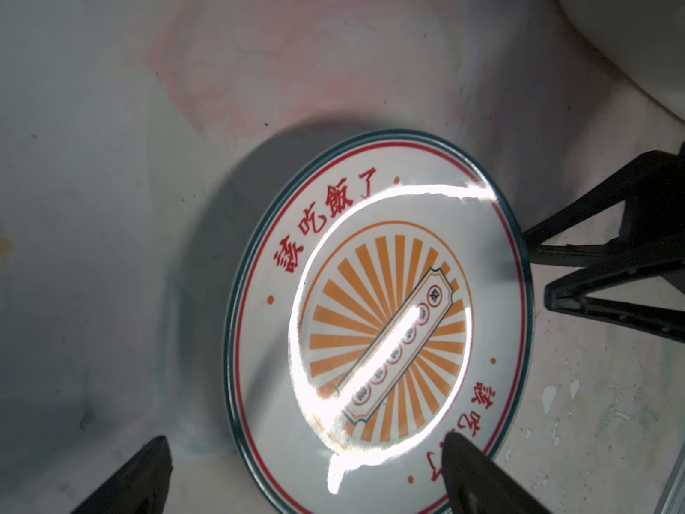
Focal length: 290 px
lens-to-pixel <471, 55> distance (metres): 0.180
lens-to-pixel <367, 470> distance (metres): 0.139
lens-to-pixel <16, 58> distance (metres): 0.082
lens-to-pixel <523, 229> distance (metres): 0.211
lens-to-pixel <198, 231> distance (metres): 0.109
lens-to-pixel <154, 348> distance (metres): 0.100
